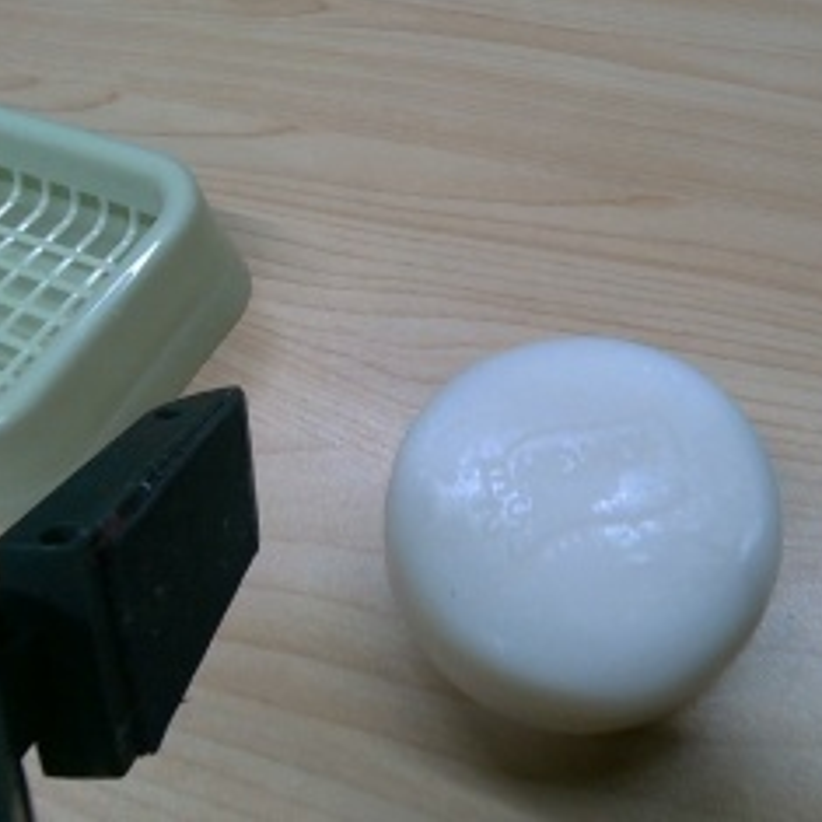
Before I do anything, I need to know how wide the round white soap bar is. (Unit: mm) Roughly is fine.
61 mm
